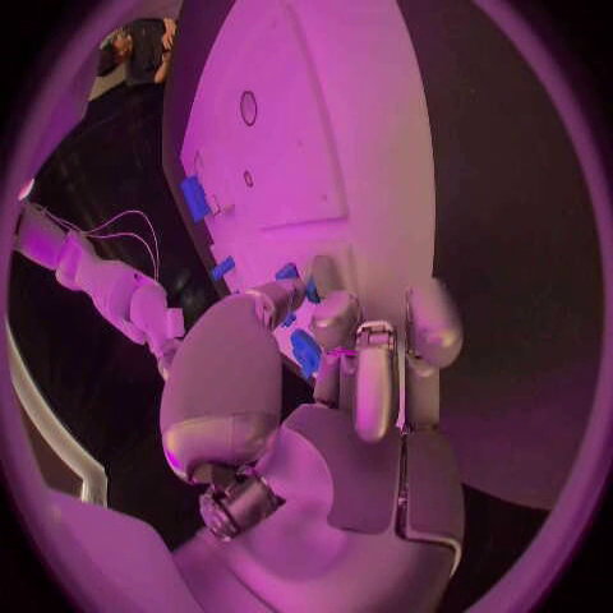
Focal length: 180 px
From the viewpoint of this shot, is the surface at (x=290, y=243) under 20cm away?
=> Yes
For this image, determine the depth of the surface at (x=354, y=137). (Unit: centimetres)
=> 7.3cm
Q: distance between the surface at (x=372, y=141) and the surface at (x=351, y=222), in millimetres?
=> 42mm
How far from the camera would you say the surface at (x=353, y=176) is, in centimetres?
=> 8.6cm
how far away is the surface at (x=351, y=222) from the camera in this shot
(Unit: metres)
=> 0.102m
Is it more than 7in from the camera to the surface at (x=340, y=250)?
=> No
